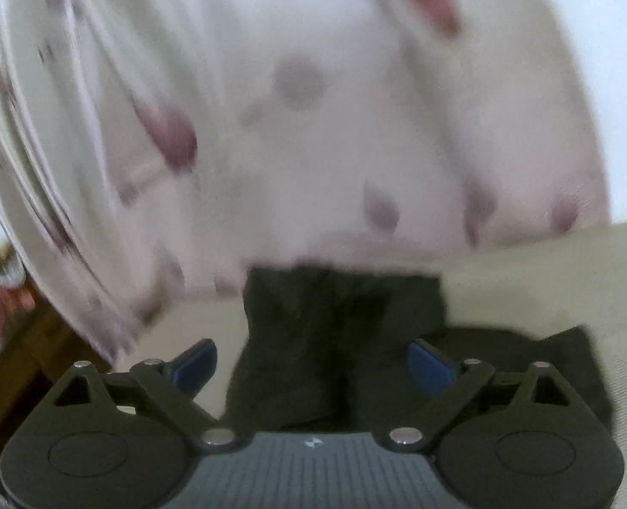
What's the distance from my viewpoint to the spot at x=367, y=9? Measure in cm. 31.9 cm
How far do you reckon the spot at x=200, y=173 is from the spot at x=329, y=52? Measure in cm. 26.6 cm
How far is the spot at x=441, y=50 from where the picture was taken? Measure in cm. 30.4 cm
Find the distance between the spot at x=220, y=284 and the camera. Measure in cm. 69.0 cm
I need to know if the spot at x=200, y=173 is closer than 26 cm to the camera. no
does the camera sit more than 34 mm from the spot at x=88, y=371 yes
